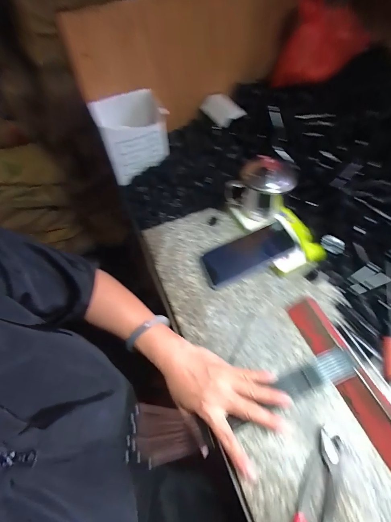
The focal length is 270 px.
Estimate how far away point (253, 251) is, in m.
0.460
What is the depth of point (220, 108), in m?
0.558
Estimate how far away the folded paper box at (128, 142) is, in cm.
54.8
